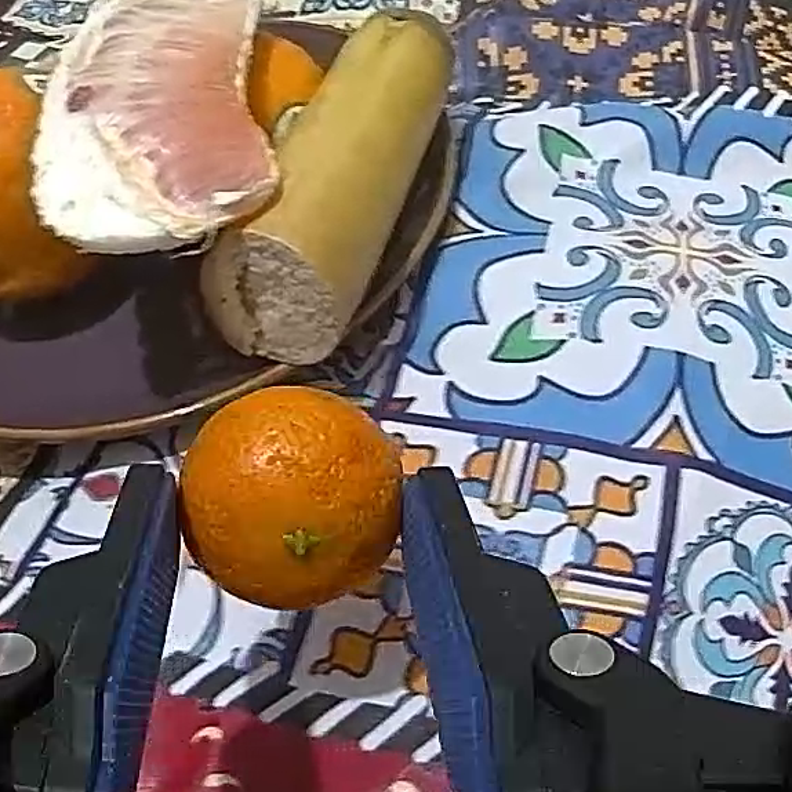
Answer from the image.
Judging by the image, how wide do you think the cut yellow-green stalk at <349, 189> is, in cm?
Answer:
3.3 cm or so.
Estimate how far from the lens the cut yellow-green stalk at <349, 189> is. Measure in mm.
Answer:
189 mm, roughly.
